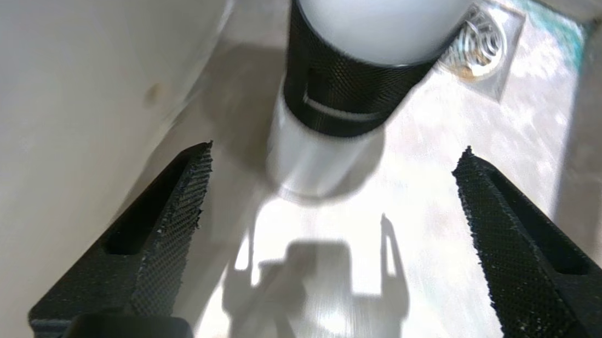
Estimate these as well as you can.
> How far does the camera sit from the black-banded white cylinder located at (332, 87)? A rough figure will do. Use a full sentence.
The z-distance from the camera to the black-banded white cylinder located at (332, 87) is 11 centimetres.
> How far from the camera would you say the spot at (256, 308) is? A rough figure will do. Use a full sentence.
Looking through the camera, the spot at (256, 308) is about 25 centimetres away.
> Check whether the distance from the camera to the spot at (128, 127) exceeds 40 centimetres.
no
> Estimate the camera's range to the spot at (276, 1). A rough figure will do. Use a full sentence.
In camera coordinates, the spot at (276, 1) has a depth of 31 centimetres.
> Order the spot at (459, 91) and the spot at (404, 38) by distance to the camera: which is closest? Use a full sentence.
Between the spot at (404, 38) and the spot at (459, 91), the nearer to the camera turns out to be the spot at (404, 38).
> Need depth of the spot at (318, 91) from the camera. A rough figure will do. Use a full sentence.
The spot at (318, 91) appears at a camera distance of 12 centimetres.
